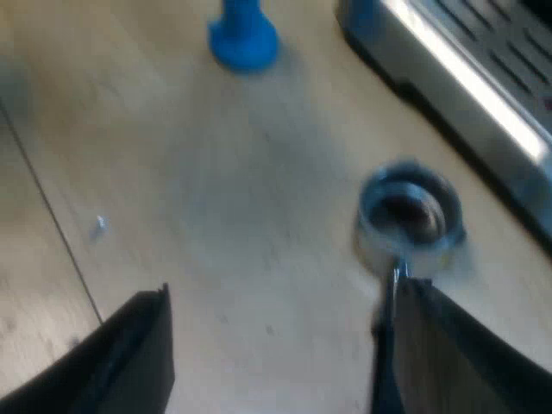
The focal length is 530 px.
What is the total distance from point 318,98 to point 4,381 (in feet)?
0.879

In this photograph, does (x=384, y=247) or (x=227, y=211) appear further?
(x=227, y=211)

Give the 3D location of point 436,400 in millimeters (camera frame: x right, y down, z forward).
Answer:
(28, 34, 99)

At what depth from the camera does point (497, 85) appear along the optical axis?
0.324 meters

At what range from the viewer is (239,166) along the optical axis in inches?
14.08

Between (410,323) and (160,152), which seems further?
(160,152)

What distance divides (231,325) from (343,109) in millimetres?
175

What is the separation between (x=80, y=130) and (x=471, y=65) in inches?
10.26

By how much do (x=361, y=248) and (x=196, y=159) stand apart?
0.420 ft

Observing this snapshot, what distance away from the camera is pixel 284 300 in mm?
318

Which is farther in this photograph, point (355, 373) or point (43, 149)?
point (43, 149)

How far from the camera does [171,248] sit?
0.329 meters

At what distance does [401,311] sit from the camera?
0.123 meters

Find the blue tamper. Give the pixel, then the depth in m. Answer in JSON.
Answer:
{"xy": [244, 39], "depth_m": 0.369}

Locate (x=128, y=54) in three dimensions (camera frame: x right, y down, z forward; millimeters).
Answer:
(-116, -121, 396)

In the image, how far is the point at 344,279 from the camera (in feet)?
1.068

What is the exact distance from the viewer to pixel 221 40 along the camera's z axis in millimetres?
374

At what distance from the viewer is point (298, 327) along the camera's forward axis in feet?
1.020
